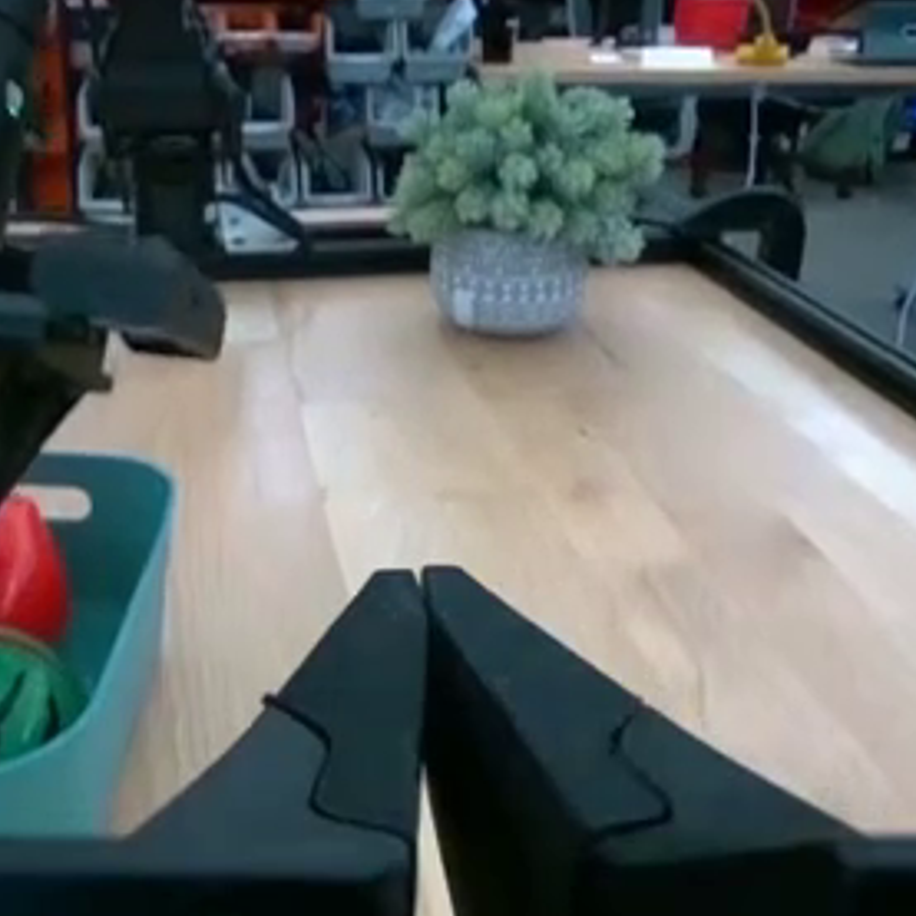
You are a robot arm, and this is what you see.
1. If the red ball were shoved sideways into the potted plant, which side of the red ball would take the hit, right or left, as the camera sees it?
Right.
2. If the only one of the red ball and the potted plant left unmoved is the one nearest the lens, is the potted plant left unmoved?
No.
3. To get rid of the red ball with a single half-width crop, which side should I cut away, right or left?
Left.
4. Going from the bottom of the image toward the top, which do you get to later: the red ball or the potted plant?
The potted plant.
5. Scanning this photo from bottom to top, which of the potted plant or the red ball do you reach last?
The potted plant.
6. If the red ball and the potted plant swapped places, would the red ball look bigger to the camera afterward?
No.
